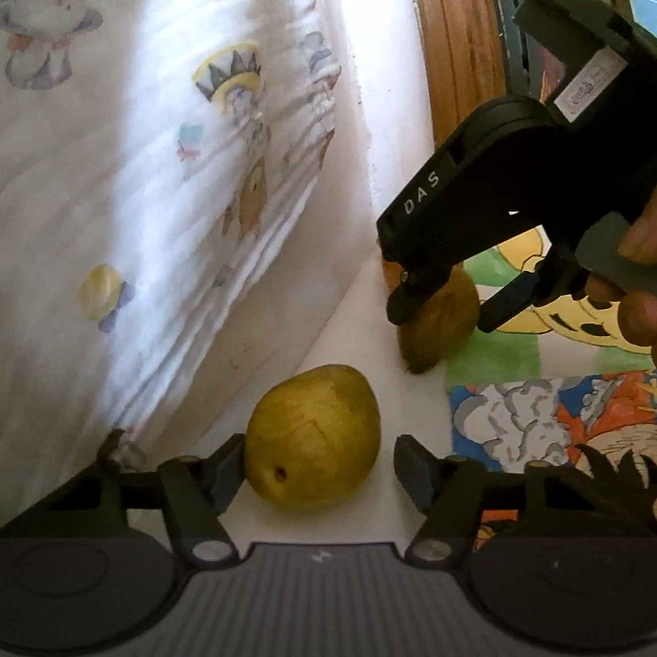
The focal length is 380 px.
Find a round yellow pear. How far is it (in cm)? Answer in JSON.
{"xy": [314, 429], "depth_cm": 12.5}
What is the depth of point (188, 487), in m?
0.085
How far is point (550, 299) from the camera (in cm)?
18.3
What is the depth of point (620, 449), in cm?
14.1
